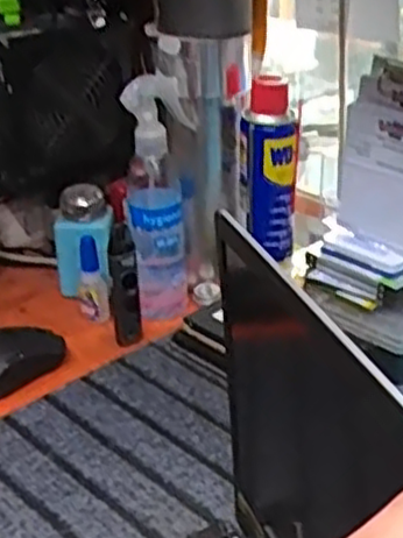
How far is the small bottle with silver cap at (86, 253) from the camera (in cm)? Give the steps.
Edges: (89, 183), (85, 316)
Physical span ~ 12.5 cm
Apparent span = sqrt((89 - 85)**2 + (316 - 183)**2) = 133 px
Focal length ~ 800 px
Distance = focal length * physical span / apparent span = 800 * 12.5 / 133 = 75.2 cm
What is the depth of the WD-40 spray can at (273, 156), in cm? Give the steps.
Edges: (273, 74), (273, 258)
Physical span ~ 16.6 cm
Apparent span = 258 - 74 = 184 px
Distance = focal length * physical span / apparent span = 800 * 16.6 / 184 = 72.2 cm
